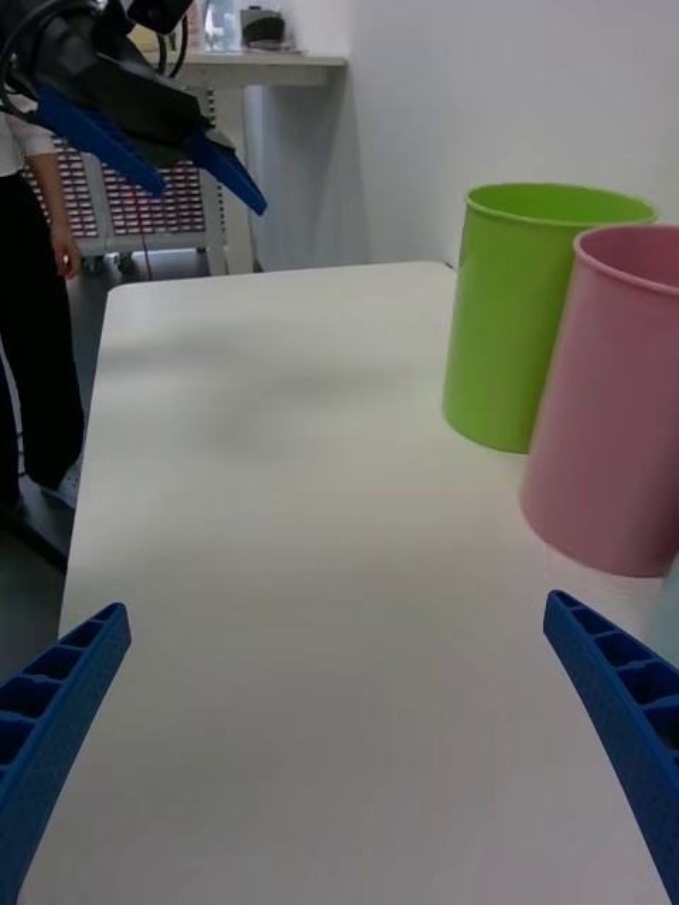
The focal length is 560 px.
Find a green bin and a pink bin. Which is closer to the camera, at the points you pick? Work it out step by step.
Green bin: at (515, 256), depth ≈ 45.1 cm
Pink bin: at (604, 454), depth ≈ 38.2 cm
Comparison: 38.2 < 45.1
Answer: pink bin
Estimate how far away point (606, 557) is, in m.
0.42
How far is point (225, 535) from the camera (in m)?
0.46
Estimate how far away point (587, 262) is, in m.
0.35
